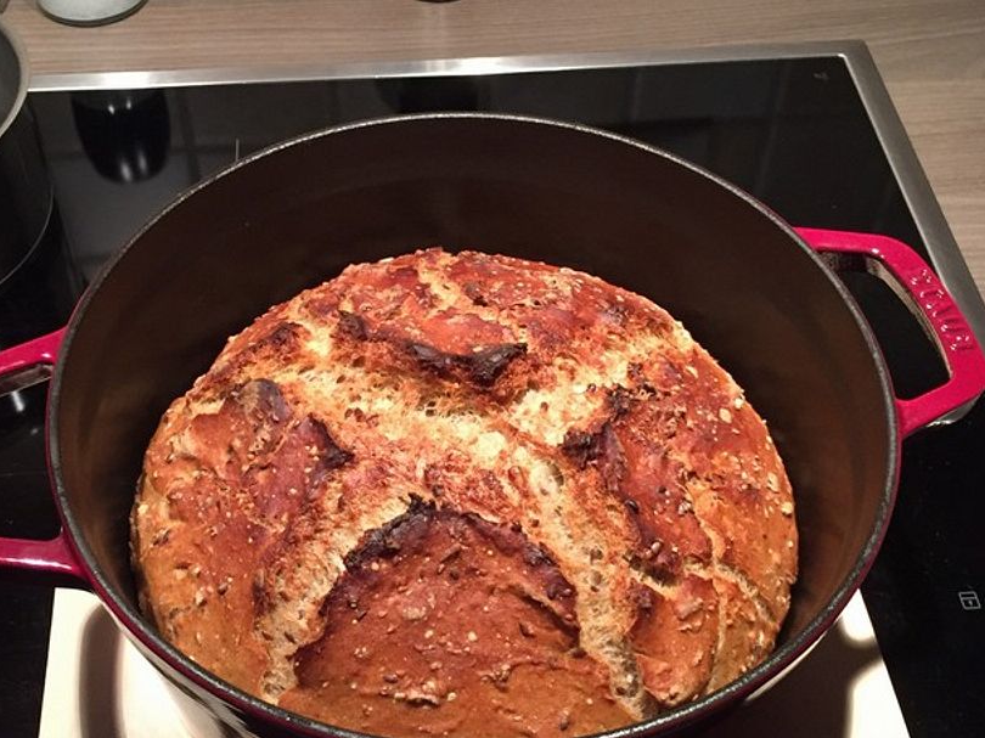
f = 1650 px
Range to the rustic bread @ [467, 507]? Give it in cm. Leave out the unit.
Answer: 57.7
